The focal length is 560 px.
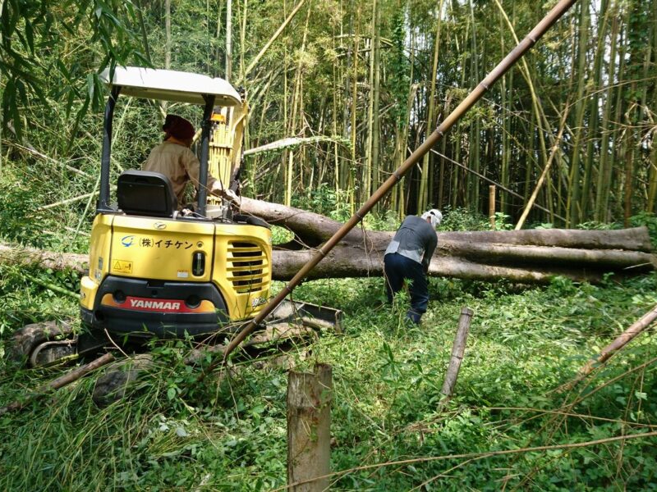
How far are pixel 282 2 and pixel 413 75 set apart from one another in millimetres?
4911

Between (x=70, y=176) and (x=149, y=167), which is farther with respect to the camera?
(x=70, y=176)

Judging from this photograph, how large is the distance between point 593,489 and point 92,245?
368 cm

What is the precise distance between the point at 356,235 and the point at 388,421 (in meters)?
4.11

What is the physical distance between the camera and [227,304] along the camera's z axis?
415 centimetres

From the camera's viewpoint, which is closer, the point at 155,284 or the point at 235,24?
the point at 155,284

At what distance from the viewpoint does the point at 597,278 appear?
754cm

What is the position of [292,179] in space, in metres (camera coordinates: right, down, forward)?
(-0.98, -1.82, 15.40)

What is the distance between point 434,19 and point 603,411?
39.0 feet

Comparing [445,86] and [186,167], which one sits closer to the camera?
[186,167]

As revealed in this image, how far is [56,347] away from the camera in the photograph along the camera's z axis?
4.54 meters

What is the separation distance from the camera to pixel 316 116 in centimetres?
1612

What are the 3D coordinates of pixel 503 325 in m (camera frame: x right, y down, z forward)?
(1.80, 0.82, 5.80)

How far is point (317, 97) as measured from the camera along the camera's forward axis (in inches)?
600

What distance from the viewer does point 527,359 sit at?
4.38 meters

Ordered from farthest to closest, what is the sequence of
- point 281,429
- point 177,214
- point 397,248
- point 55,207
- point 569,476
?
point 55,207, point 397,248, point 177,214, point 281,429, point 569,476

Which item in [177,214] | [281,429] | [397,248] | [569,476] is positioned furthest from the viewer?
[397,248]

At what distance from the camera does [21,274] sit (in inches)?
235

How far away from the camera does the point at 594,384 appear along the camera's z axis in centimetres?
333

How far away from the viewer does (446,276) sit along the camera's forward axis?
7.39m

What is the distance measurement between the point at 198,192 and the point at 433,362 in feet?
7.51

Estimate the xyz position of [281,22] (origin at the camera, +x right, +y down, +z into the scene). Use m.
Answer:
(-0.98, -4.62, 11.59)

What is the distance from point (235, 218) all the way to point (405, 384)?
6.51ft
